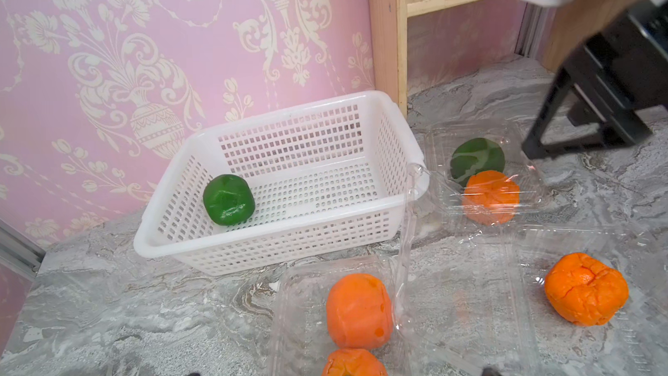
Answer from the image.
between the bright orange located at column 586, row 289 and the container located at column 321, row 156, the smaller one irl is the bright orange.
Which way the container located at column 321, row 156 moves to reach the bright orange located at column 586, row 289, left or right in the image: right.
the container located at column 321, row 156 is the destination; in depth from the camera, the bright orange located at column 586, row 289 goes farther
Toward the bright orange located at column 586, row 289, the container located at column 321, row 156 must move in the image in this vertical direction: down.
